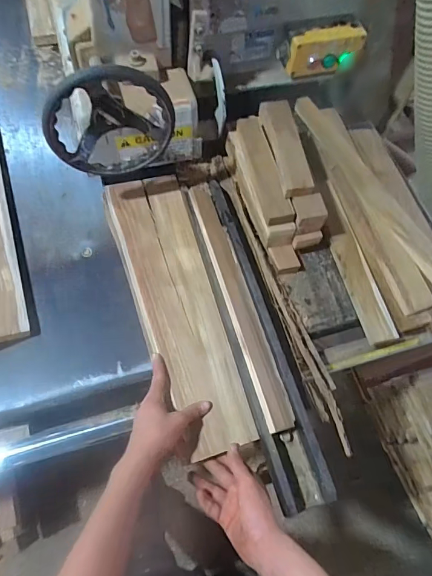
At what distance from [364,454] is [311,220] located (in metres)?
1.168

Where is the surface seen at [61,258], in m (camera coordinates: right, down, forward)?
(-0.286, -0.054, 0.720)

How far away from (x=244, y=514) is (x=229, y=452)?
8.5 cm

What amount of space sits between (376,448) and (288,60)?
132.9 cm

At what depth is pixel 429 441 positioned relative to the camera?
1076mm

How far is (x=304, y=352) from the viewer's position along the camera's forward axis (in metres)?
0.658

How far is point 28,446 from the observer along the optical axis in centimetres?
62.6

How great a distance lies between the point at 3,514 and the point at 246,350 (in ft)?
2.922

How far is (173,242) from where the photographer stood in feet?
2.365

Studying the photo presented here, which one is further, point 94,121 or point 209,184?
point 209,184

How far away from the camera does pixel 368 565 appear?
122.4cm

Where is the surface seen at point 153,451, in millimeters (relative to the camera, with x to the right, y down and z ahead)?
(-80, 210, 498)

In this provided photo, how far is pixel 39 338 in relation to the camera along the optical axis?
2.149ft

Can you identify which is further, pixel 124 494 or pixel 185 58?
pixel 185 58

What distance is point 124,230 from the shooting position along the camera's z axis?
0.722 metres

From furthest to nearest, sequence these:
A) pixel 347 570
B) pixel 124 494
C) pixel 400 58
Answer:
pixel 347 570 > pixel 400 58 > pixel 124 494

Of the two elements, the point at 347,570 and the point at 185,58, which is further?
the point at 347,570

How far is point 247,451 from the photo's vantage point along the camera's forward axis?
667 millimetres

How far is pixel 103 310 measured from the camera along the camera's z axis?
2.222 feet

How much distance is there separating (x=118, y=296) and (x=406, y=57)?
0.840 meters

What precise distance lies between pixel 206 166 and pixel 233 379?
1.454ft

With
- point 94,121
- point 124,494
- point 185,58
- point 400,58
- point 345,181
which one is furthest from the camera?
point 400,58

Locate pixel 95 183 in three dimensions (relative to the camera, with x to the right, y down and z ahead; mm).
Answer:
(-246, -214, 797)
